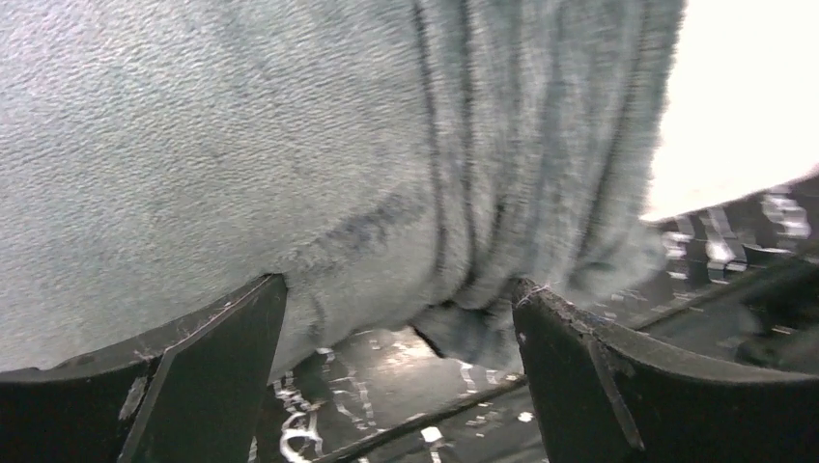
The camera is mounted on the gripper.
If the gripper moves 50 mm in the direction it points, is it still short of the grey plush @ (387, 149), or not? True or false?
false
